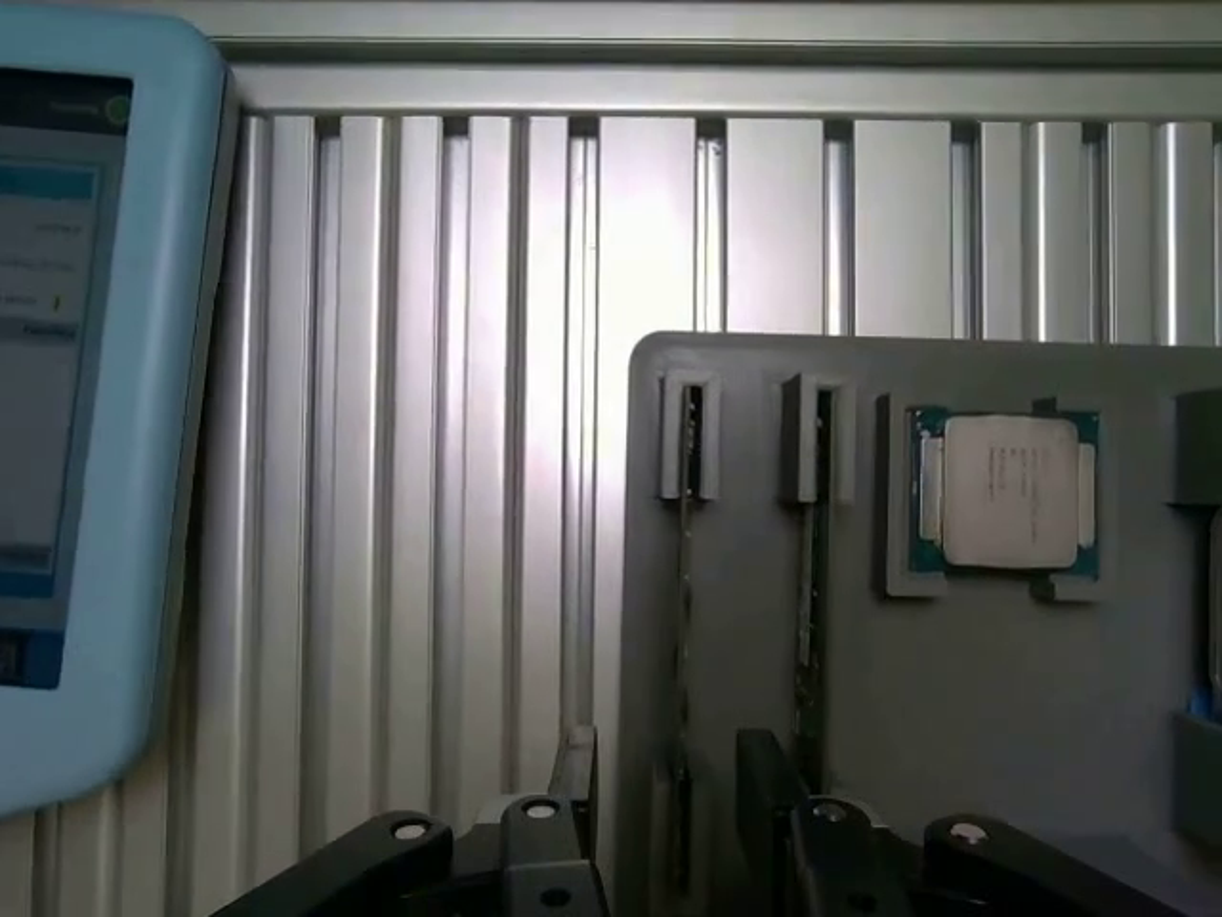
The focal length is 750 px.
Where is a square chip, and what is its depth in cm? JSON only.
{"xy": [1001, 491], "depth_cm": 20.7}
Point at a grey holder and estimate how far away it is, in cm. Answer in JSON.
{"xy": [993, 725], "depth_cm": 21.8}
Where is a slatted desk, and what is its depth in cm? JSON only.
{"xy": [438, 476], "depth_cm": 23.0}
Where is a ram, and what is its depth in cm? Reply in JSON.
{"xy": [682, 633], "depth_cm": 21.5}
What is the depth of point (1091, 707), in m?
0.218
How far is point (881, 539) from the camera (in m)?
0.219
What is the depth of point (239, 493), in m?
0.228
